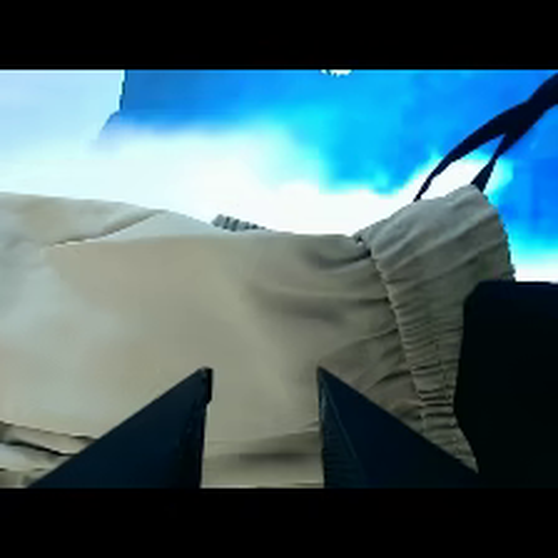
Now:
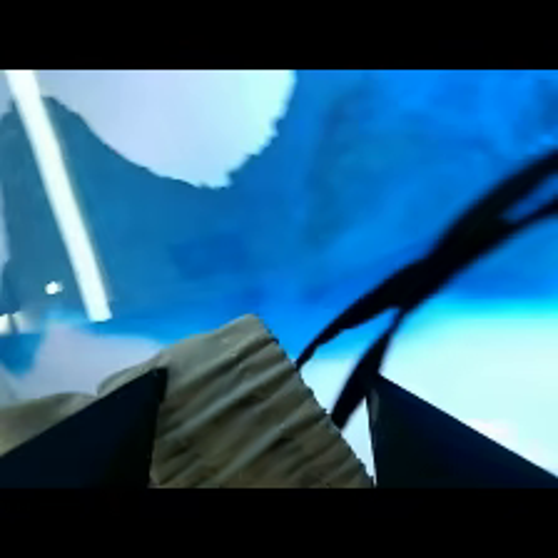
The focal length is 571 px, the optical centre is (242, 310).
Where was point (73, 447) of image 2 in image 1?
on the gripper
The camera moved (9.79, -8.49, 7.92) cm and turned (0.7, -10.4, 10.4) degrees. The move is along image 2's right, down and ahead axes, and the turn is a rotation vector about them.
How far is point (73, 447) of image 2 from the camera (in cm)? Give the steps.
In image 1: it moves with the camera, so can't triangulate
Depth by eye ≈ 11.3 cm
